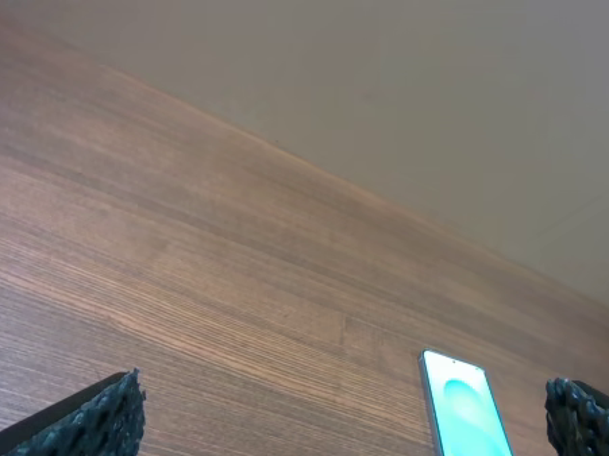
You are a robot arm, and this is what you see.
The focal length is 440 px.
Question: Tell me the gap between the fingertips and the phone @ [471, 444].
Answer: Looks like 11.1 inches.

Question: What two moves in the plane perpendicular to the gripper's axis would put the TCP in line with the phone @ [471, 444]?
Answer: Move 3.5 inches right and 8.3 inches down.

